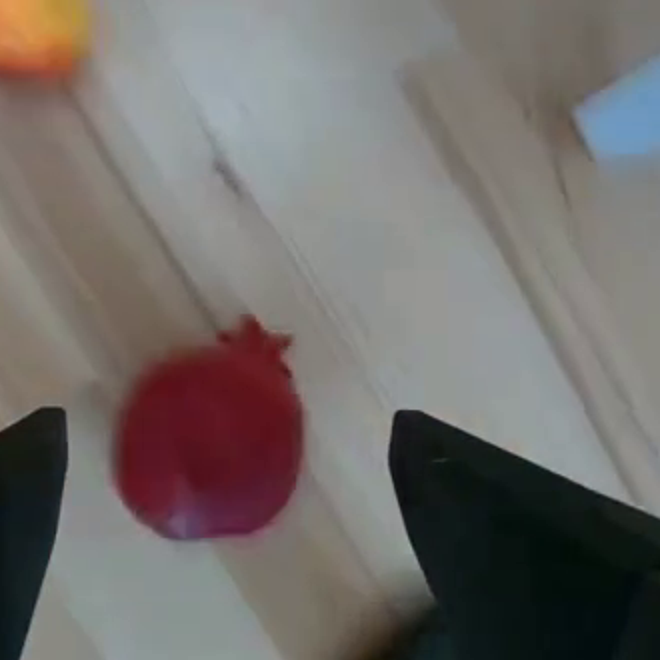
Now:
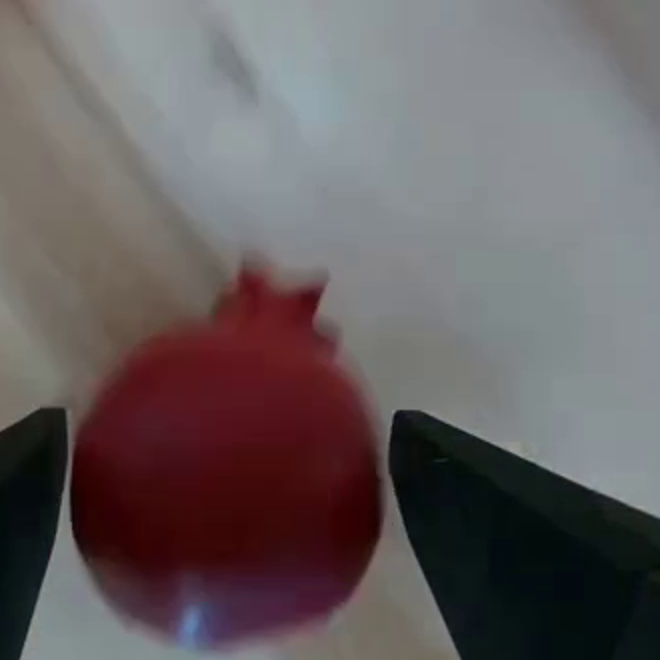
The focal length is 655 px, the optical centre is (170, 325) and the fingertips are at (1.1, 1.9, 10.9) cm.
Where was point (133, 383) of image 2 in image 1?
[154, 389]
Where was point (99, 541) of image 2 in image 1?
[126, 478]
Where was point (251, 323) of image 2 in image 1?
[240, 357]
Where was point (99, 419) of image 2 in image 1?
[129, 410]
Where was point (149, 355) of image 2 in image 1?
[167, 370]
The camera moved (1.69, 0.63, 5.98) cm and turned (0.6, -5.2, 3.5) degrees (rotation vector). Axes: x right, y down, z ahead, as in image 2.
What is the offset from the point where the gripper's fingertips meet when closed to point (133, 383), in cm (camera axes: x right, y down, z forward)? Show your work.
Match in image 1: (154, 389)
Lens distortion: small
Corrected for the turn = (154, 389) rotated by (-0.6, 5.2, -3.5) degrees = (218, 395)
Disparity in x = 218 - 133 = 85 px
Pixels from centre = 218 - 170 = 48 px
Depth = (focal length × move right - pixels from centre × move ahead) / disparity = (655 × 1.69 - 48 × 5.98) / 85 = (1106.95 - 287.04) / 85 = 819.91 / 85 = 9.6 cm
Right of the camera = (x - centre x) × depth / focal length = (133 - 170) × 9.6 / 655 = -0.5 cm
Down from the camera = (y - centre y) × depth / focal length = (383 - 325) × 9.6 / 655 = 0.9 cm
From the fingertips = (right, down, depth) - fingertips = (-0.5, 0.9, 9.6) - (1.1, 1.9, 10.9) = (-1.6, -1.0, -1.3) cm
Between the fingers? maybe
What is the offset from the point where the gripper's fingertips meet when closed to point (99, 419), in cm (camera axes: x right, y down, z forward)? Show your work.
Match in image 1: (129, 410)
Lens distortion: small
Corrected for the turn = (129, 410) rotated by (-0.6, 5.2, -3.5) degrees = (194, 417)
Disparity in x = 194 - 99 = 95 px
Pixels from centre = 194 - 170 = 24 px
Depth = (focal length × move right - pixels from centre × move ahead) / disparity = (655 × 1.69 - 24 × 5.98) / 95 = (1106.95 - 143.52) / 95 = 963.43 / 95 = 10.1 cm
Right of the camera = (x - centre x) × depth / focal length = (99 - 170) × 10.1 / 655 = -1.1 cm
Down from the camera = (y - centre y) × depth / focal length = (419 - 325) × 10.1 / 655 = 1.4 cm
From the fingertips = (right, down, depth) - fingertips = (-1.1, 1.4, 10.1) - (1.1, 1.9, 10.9) = (-2.2, -0.5, -0.8) cm
Between the fingers? maybe
